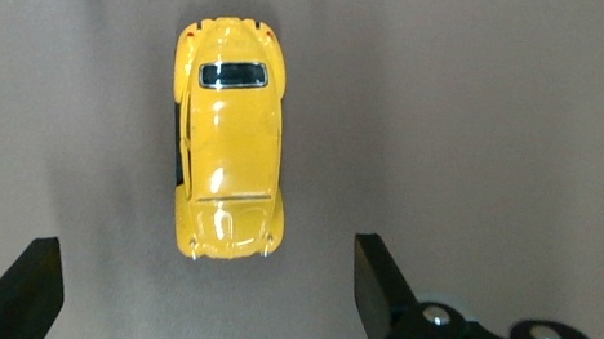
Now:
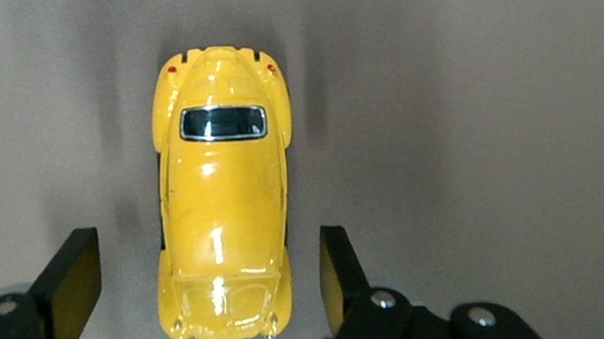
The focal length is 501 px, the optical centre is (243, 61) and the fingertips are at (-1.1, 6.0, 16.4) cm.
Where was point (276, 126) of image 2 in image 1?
[274, 80]
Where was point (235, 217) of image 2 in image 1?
[241, 150]
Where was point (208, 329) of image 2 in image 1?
[216, 248]
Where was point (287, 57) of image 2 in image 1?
[281, 28]
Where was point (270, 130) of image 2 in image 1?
[269, 82]
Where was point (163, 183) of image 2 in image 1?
[183, 125]
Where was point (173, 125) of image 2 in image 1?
[192, 77]
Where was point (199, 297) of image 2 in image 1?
[210, 218]
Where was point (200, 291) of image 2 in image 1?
[211, 214]
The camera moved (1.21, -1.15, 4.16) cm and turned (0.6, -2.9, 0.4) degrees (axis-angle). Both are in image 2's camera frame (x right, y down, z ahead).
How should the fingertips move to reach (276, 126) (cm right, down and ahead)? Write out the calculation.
In image 1: (274, 80)
Lens distortion: small
Corrected for the turn = (274, 80) rotated by (-0.6, 2.9, -0.4) degrees = (300, 85)
Disparity in y = 85 - 126 = -41 px
Pixels from centre = 85 - 61 = 24 px
Depth = (focal length × move down - pixels from centre × move ahead) / disparity = (501 × (-1.15) - 24 × 4.16) / (-41) = (-576.15 - 99.84) / (-41) = -675.99 / (-41) = 16.5 cm
Right of the camera = (x - centre x) × depth / focal length = (276 - 243) × 16.5 / 501 = 1.1 cm
Down from the camera = (y - centre y) × depth / focal length = (126 - 61) × 16.5 / 501 = 2.1 cm
From the fingertips = (right, down, depth) - fingertips = (1.1, 2.1, 16.5) - (-1.1, 6.0, 16.4) = (2.2, -3.9, 0.1) cm
Between the fingers? no
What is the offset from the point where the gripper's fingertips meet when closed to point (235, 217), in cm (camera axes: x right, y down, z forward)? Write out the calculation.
In image 1: (241, 150)
Lens distortion: small
Corrected for the turn = (241, 150) rotated by (-0.6, 2.9, -0.4) degrees = (267, 155)
Disparity in y = 155 - 217 = -62 px
Pixels from centre = 155 - 61 = 94 px
Depth = (focal length × move down - pixels from centre × move ahead) / disparity = (501 × (-1.15) - 94 × 4.16) / (-62) = (-576.15 - 391.04) / (-62) = -967.19 / (-62) = 15.6 cm
Right of the camera = (x - centre x) × depth / focal length = (235 - 243) × 15.6 / 501 = -0.2 cm
Down from the camera = (y - centre y) × depth / focal length = (217 - 61) × 15.6 / 501 = 4.9 cm
From the fingertips = (right, down, depth) - fingertips = (-0.2, 4.9, 15.6) - (-1.1, 6.0, 16.4) = (0.9, -1.1, -0.8) cm
Between the fingers? maybe
